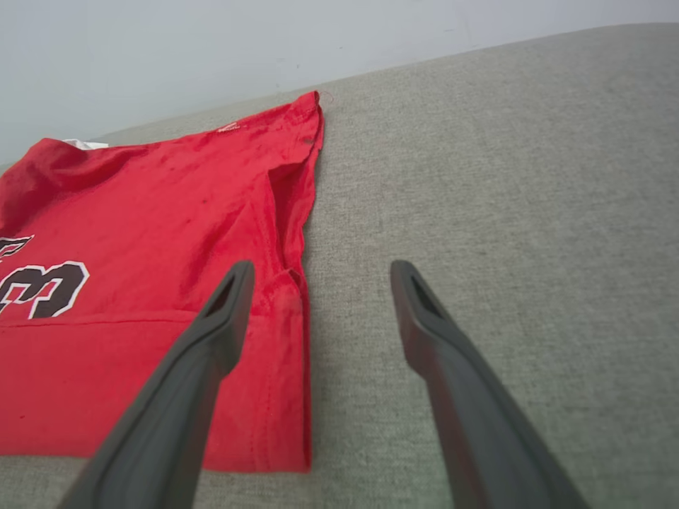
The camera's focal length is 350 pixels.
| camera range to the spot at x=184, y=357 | 7.2 cm. |
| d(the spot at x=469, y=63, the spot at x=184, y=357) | 34.0 cm. |
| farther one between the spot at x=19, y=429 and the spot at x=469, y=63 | The spot at x=469, y=63. |
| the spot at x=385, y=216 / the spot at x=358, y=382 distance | 9.1 cm. |
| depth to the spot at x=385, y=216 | 19.2 cm. |
